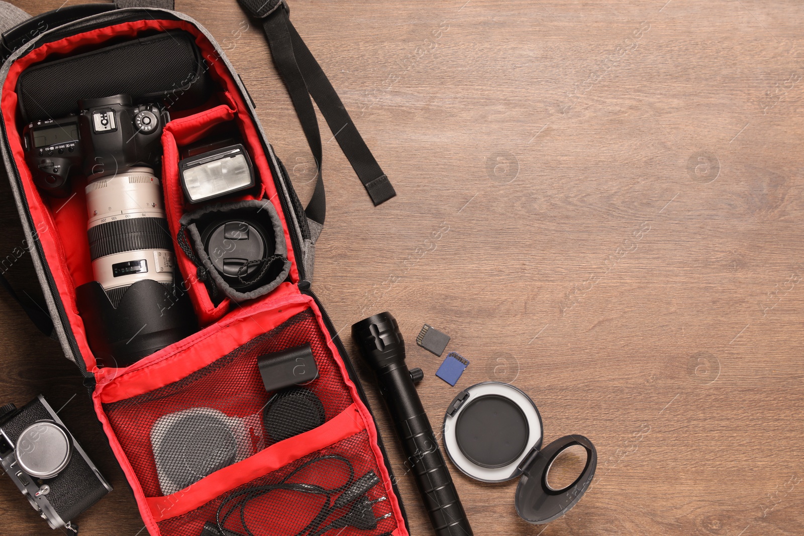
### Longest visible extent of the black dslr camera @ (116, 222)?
278 millimeters

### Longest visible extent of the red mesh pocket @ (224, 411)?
230 millimeters

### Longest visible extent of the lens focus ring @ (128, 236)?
86 millimeters

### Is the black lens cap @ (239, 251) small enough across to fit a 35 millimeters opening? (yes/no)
No

